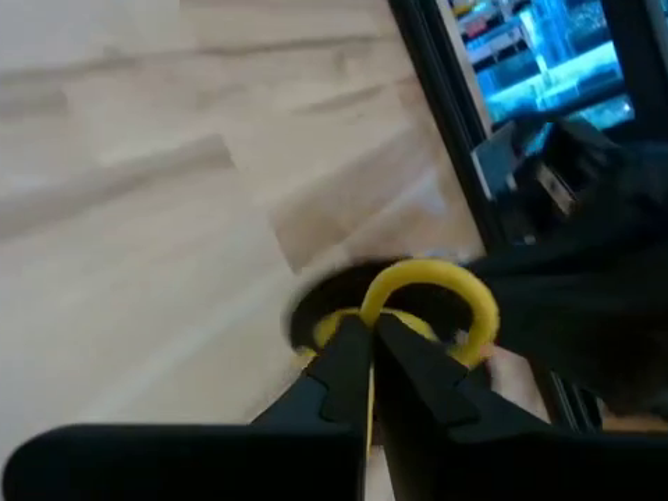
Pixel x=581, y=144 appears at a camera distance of 20.4 cm.
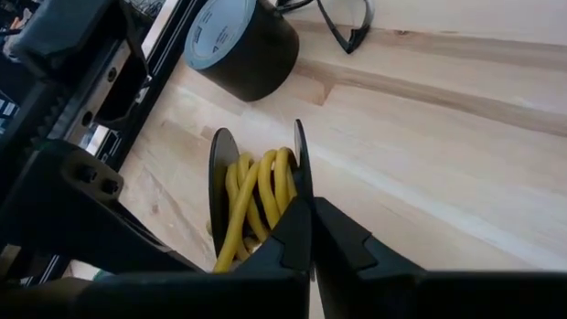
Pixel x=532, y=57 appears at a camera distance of 19.0 cm.
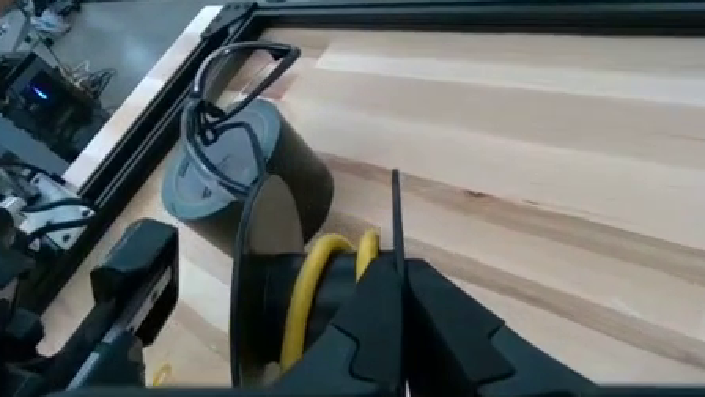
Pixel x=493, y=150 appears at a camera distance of 34.1 cm.
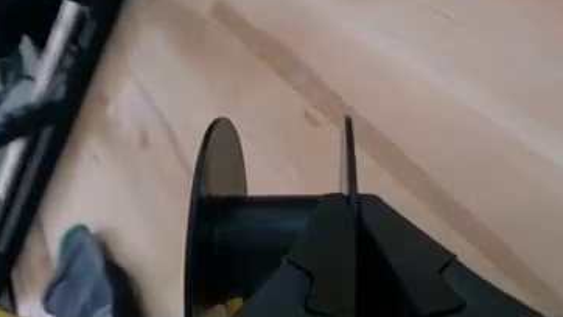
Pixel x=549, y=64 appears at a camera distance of 18.4 cm.
